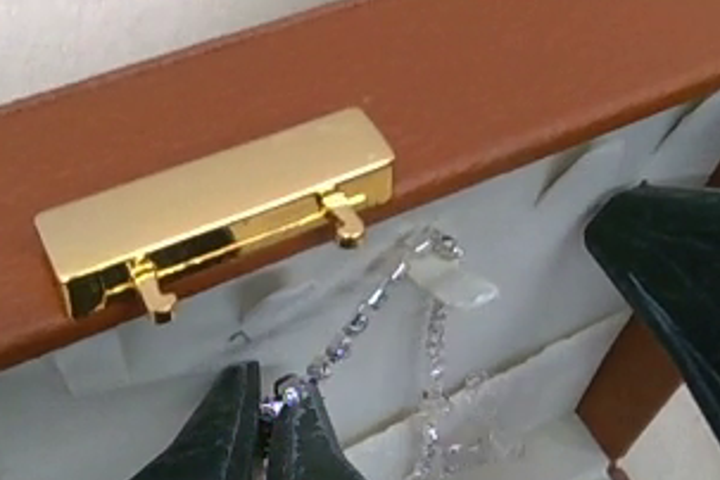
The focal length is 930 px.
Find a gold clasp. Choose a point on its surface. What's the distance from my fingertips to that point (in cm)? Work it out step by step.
Where the fingertips would meet: at (270, 396), depth: about 14.8 cm
Gold clasp: at (155, 229), depth: about 9.1 cm
Ahead = object depth - fingertip depth = 9.1 - 14.8 = -5.7 cm
Right of the fingertips: about -0.8 cm
Down from the fingertips: about -2.6 cm
Straight-line distance = sqrt(ahead^2 + right^2 + down^2) = sqrt((-5.7)^2 + (-0.8)^2 + (-2.6)^2) = 6.3 cm
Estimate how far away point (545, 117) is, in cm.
10.5
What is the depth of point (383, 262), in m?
0.137
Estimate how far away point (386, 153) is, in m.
0.097
